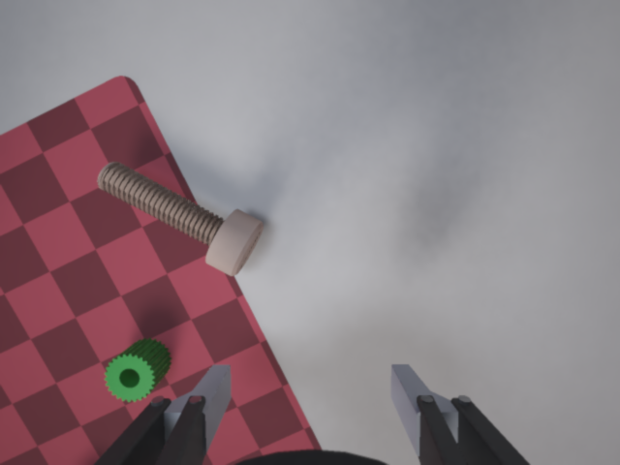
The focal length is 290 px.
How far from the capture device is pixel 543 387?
0.686 feet

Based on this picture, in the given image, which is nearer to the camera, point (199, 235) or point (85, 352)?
point (199, 235)

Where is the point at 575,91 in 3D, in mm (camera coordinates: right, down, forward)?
(175, -93, 192)

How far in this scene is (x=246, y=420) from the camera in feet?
0.688

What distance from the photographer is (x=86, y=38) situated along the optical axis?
18.7 centimetres

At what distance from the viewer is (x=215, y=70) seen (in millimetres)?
189

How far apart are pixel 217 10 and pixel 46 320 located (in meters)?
0.238

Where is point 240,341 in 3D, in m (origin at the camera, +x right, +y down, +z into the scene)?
(-0.049, 0.076, 0.205)

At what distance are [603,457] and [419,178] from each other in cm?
24.6

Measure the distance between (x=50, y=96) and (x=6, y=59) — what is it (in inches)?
1.39

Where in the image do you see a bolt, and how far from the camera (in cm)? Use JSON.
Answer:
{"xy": [187, 217], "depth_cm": 16.9}

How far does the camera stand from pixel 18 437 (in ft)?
0.689

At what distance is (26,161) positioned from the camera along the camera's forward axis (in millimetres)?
193

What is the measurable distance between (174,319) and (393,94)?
0.212 meters

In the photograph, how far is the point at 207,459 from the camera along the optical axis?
21.2 centimetres

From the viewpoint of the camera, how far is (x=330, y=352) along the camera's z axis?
20.6cm

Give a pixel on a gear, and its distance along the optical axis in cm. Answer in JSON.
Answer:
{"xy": [139, 359], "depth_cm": 18.2}

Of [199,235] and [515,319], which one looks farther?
[515,319]

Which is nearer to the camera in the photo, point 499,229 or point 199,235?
point 199,235
